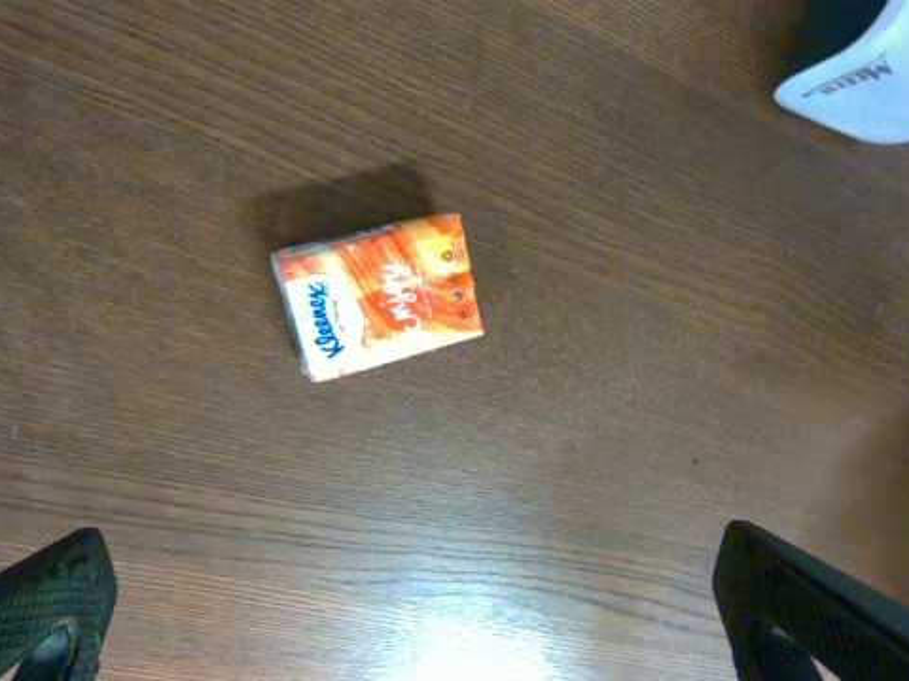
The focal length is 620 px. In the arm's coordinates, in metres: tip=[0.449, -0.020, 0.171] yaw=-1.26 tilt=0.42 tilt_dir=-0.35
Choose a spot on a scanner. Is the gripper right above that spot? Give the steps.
Scanner: at (898, 69)
Going straight down, the gripper lands at: (313, 378)
Offset right in the image ≈ 0.248 m
Offset up in the image ≈ 0.130 m
Image right, in the arm's axes = (cos(yaw), sin(yaw)) = (cos(-1.26), sin(-1.26)) = (0.306, -0.952)
Image up, in the arm's axes = (-sin(yaw), cos(yaw)) = (0.952, 0.306)
Move = offset right · image right + offset up · image up = 0.248 · (0.306, -0.952) + 0.130 · (0.952, 0.306) = (0.200, -0.196) m
Goal = tip + move = (0.449, -0.020) + (0.200, -0.196) = (0.649, -0.216) m
Length of the move = √(0.200² + (-0.196)²) = 0.280 m
Lined up (within 0.02 m)? 0.280 ≥ 0.02, so no
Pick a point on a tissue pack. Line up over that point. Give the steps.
Tissue pack: at (377, 299)
Going straight down, the gripper lands at: (313, 378)
Offset right in the image ≈ 0.026 m
Offset up in the image ≈ 0.031 m
Image right, in the arm's axes = (cos(yaw), sin(yaw)) = (cos(-1.26), sin(-1.26)) = (0.306, -0.952)
Image up, in the arm's axes = (-sin(yaw), cos(yaw)) = (0.952, 0.306)
Move = offset right · image right + offset up · image up = 0.026 · (0.306, -0.952) + 0.031 · (0.952, 0.306) = (0.037, -0.015) m
Goal = tip + move = (0.449, -0.020) + (0.037, -0.015) = (0.486, -0.035) m
Length of the move = √(0.037² + (-0.015)²) = 0.040 m
Lined up to begin with (within 0.02 m)? 0.040 ≥ 0.02, so no
